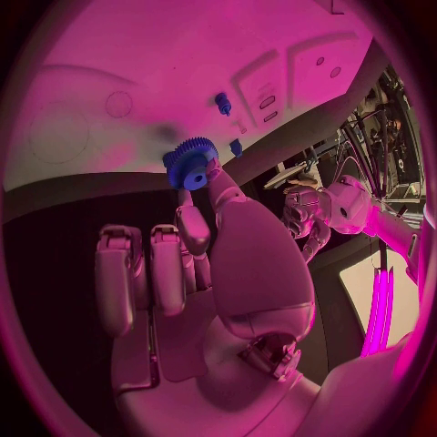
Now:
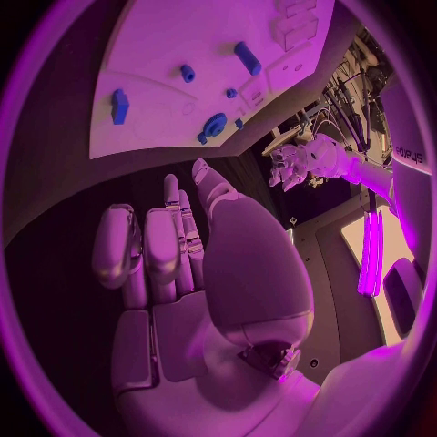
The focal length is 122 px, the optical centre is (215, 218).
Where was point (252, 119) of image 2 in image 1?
[256, 145]
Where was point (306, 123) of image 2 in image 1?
[313, 160]
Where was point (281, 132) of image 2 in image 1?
[286, 167]
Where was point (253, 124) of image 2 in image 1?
[256, 152]
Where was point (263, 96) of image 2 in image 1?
[278, 107]
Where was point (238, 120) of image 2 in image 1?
[234, 142]
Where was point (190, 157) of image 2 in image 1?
[165, 186]
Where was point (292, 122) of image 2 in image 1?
[298, 158]
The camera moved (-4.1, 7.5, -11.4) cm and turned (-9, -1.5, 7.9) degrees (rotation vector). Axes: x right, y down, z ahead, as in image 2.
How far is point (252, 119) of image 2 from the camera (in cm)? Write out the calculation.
In image 1: (256, 145)
Lens distortion: too large to triangulate
Depth ≈ 35.7 cm
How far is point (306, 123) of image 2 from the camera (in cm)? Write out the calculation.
In image 1: (313, 160)
Lens distortion: too large to triangulate
Depth ≈ 96.9 cm
